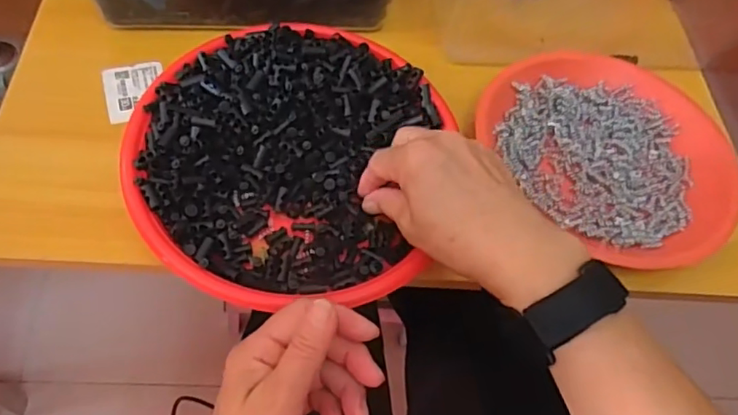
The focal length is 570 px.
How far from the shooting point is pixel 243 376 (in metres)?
0.289

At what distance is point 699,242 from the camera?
0.425 meters

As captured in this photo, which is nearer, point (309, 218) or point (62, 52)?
point (309, 218)

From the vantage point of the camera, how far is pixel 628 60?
21.19 inches

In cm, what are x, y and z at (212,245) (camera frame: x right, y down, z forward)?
(-10.5, 2.6, 37.2)

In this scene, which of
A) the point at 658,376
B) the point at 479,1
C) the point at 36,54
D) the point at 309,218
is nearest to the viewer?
the point at 658,376

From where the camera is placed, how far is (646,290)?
18.71 inches

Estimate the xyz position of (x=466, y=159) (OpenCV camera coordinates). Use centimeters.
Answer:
(5.4, -2.8, 33.6)

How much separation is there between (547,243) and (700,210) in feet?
0.678

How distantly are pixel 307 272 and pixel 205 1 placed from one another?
0.843 feet

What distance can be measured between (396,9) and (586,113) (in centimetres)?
19.2

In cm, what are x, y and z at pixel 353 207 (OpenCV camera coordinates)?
(-1.3, 0.0, 41.1)

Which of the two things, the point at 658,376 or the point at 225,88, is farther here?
the point at 225,88

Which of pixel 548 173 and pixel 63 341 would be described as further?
pixel 63 341

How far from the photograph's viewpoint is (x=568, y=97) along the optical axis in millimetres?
498

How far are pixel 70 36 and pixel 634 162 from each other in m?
0.474

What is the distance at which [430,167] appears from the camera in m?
0.332

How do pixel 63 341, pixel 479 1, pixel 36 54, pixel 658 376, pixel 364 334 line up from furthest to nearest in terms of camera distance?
pixel 63 341
pixel 479 1
pixel 36 54
pixel 364 334
pixel 658 376

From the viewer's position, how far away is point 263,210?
401 millimetres

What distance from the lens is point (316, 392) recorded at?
0.336 m

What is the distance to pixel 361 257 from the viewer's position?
1.295 feet

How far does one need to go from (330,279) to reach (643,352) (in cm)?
18.2

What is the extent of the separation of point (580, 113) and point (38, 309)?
2.608ft
